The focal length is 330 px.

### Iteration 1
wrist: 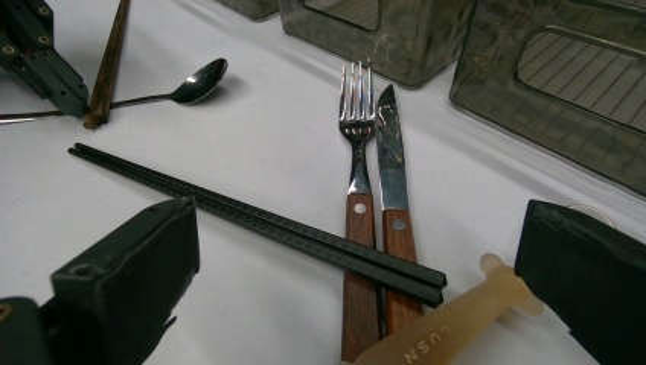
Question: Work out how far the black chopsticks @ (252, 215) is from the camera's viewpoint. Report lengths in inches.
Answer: ~6.4 inches

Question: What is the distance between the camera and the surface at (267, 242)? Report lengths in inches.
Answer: ~6.4 inches


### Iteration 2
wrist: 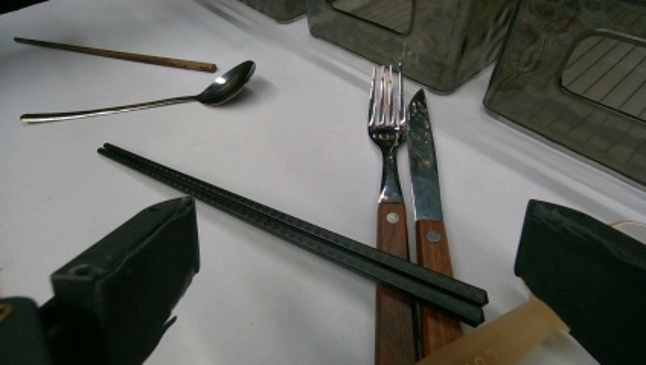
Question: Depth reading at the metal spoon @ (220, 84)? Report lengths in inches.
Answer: ~9.4 inches


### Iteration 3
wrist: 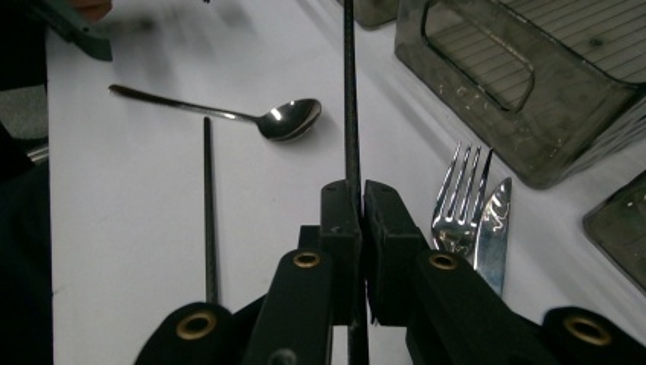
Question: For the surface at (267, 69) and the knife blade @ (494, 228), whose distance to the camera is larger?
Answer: the surface at (267, 69)

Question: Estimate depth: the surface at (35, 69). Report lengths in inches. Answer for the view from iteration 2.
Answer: ~12.2 inches


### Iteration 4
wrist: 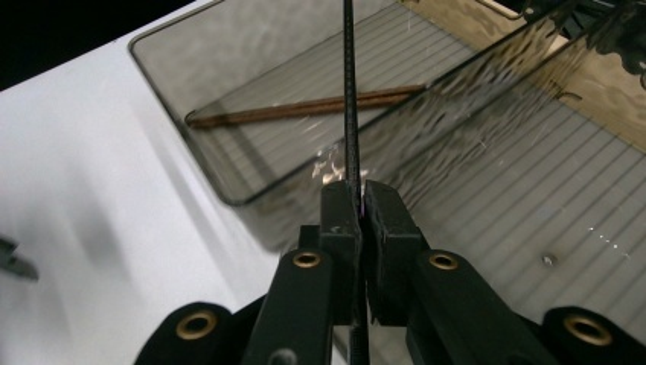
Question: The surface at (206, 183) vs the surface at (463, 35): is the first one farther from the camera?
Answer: no

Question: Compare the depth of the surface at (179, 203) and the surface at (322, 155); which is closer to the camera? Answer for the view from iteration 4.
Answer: the surface at (322, 155)


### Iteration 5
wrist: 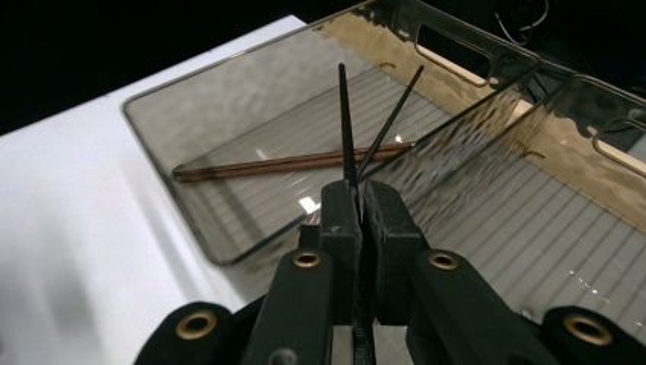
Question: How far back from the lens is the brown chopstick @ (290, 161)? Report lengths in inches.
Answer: ~10.9 inches

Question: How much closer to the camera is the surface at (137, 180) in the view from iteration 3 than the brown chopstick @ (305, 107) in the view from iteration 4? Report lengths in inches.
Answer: 1.9 inches


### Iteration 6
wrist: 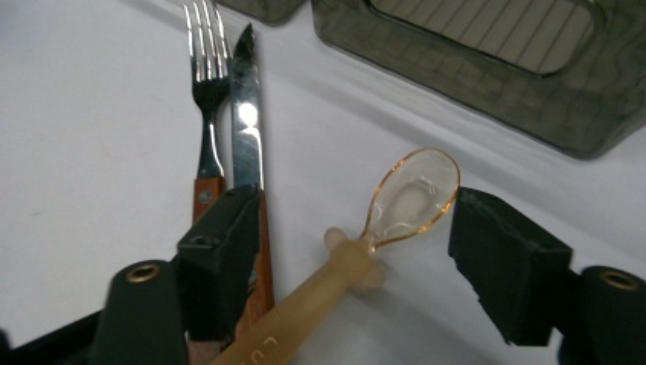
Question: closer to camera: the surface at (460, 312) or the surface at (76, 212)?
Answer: the surface at (460, 312)

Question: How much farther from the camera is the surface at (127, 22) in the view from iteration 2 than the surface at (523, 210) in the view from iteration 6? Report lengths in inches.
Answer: 9.1 inches

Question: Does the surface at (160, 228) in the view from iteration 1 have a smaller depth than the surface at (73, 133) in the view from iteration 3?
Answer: yes

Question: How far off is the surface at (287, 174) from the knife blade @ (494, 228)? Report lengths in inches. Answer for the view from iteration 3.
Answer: ~4.7 inches

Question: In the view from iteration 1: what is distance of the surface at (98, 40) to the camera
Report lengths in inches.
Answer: ~12.8 inches

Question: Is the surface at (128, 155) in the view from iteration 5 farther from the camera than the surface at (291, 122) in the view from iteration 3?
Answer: yes

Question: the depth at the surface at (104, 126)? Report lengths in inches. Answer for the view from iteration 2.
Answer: ~9.4 inches

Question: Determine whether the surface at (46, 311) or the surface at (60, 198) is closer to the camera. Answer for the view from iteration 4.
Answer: the surface at (46, 311)

